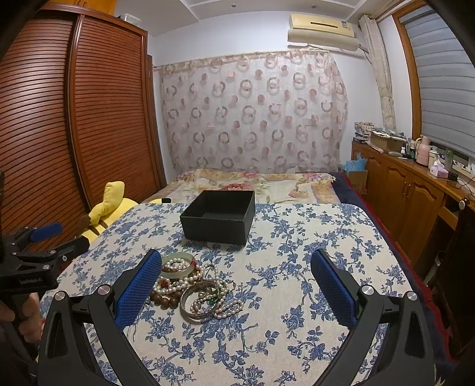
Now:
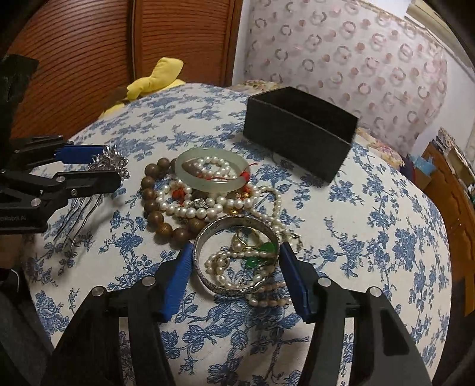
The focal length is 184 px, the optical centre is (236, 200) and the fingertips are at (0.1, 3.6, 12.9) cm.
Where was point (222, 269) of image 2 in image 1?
[198, 308]
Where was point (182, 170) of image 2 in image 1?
[160, 271]
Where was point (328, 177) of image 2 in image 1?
[242, 242]
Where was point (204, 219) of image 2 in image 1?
[181, 290]
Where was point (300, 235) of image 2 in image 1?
[233, 280]
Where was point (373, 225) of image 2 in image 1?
[282, 254]
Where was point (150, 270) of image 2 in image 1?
[165, 322]
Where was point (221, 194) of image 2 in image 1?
[184, 276]
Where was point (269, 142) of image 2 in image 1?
[202, 237]
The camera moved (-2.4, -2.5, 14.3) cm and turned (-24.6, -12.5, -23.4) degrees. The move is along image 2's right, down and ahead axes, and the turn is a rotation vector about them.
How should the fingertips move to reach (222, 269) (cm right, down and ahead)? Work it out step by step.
Match in image 1: (198, 308)
Lens distortion: too large to triangulate
Depth ≈ 12.2 cm
Right of the camera ≈ -1.0 cm
Down from the camera ≈ 4.8 cm
From the fingertips = (right, down, depth) − fingertips = (-1.0, 4.8, 12.2) − (0.1, 3.6, 12.9) = (-1.1, 1.2, -0.7) cm
Between the fingers? yes
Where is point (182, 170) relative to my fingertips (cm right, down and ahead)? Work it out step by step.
Match in image 1: (160, 271)
Lens distortion: too large to triangulate
Depth ≈ 15.7 cm
Right of the camera ≈ -4.8 cm
Down from the camera ≈ -2.7 cm
From the fingertips = (right, down, depth) − fingertips = (-4.8, -2.7, 15.7) − (0.1, 3.6, 12.9) = (-4.9, -6.3, 2.8) cm
Between the fingers? no
